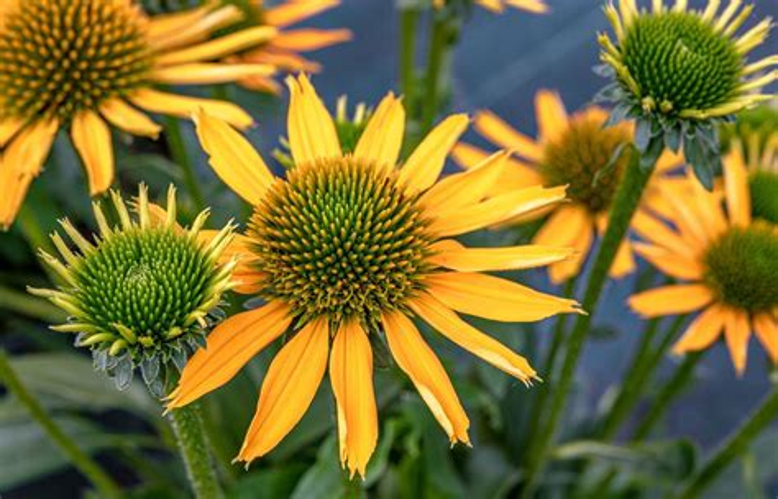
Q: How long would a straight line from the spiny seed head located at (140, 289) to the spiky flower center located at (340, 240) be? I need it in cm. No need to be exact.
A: ~5 cm
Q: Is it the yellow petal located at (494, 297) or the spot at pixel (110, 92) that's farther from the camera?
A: The spot at pixel (110, 92)
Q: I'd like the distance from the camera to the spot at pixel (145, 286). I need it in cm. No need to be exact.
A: ~30 cm
